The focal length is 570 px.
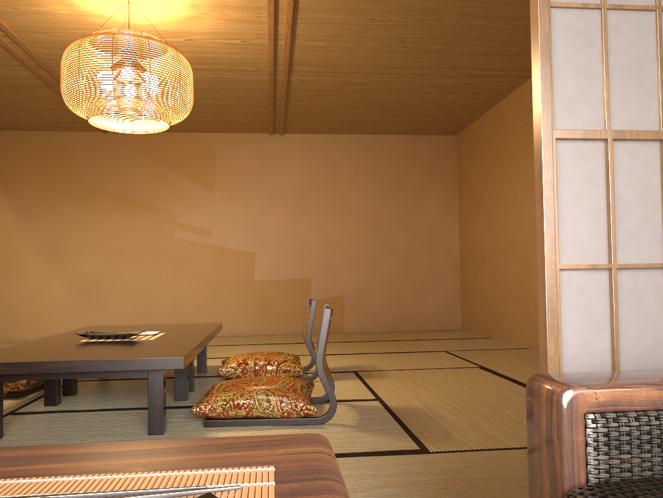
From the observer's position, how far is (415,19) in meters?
4.06

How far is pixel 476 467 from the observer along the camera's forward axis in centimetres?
206

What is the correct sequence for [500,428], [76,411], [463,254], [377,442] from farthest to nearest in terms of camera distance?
[463,254] → [76,411] → [500,428] → [377,442]

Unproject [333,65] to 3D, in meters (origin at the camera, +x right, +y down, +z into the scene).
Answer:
(0.02, -1.66, 4.89)

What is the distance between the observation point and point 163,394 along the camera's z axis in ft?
8.46

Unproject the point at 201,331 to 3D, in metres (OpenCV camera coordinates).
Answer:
(-0.84, 0.46, 3.71)

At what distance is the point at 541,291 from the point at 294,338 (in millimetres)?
5470

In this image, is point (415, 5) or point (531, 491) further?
point (415, 5)

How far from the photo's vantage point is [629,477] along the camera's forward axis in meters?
0.82

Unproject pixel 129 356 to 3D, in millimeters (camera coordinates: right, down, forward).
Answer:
(-886, 423, 2523)

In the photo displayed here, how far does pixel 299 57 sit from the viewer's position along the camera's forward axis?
471 cm

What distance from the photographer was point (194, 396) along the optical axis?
3.40 m

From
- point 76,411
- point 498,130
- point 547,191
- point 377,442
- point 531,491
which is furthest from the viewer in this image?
point 498,130

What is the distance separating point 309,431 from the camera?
258cm

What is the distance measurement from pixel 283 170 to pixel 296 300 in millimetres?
1629

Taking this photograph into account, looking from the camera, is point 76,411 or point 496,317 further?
point 496,317

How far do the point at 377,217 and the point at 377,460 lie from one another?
208 inches

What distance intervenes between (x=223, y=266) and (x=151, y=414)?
4.54 m

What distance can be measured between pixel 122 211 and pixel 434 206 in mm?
3863

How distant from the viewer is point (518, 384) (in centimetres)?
362

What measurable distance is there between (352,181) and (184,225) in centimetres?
215

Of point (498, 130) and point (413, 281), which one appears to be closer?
point (498, 130)

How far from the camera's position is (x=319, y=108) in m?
6.14
